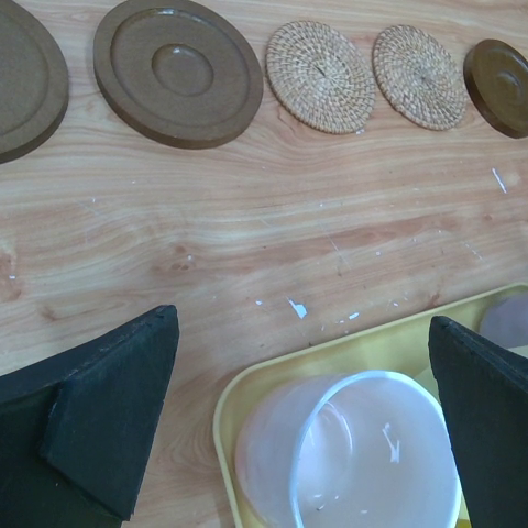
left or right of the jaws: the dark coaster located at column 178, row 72 left
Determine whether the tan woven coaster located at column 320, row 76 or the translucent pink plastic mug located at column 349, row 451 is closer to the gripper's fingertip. the translucent pink plastic mug
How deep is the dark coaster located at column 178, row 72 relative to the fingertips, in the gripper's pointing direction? 19.9 centimetres
